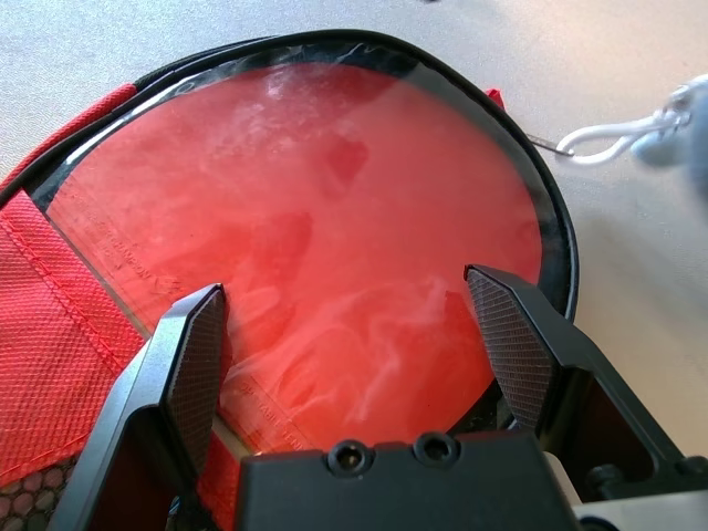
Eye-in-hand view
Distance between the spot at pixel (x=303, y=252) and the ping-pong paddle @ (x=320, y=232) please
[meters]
Approx. 0.009 m.

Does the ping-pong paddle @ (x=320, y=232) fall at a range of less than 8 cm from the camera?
No.

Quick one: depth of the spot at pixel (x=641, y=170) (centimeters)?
Approx. 17.6 cm.

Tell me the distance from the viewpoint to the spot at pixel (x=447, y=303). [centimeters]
Approx. 13.5 cm.

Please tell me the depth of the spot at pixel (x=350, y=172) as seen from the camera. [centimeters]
Approx. 15.1 cm.

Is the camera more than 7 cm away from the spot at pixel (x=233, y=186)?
Yes.

